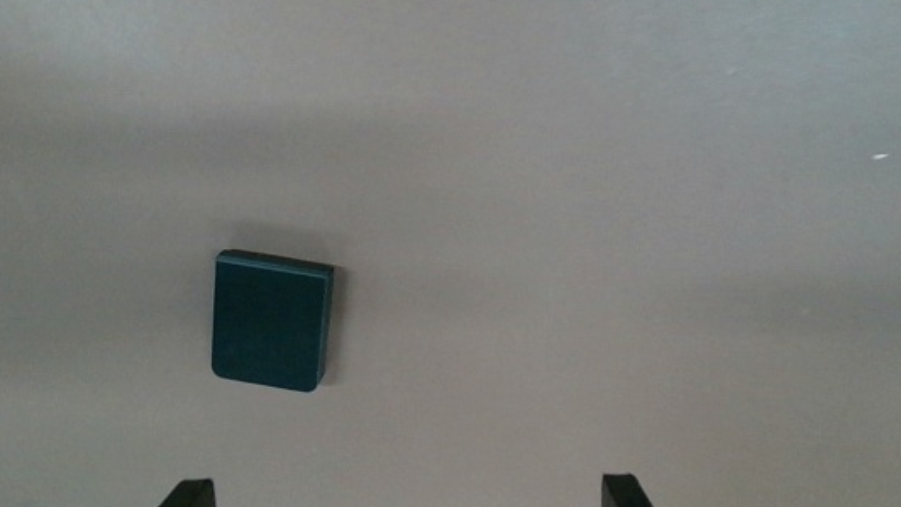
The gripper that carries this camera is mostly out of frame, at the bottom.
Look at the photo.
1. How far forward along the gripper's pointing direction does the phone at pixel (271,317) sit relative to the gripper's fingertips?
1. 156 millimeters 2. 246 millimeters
2.
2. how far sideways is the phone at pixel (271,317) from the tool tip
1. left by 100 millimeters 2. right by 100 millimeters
1.
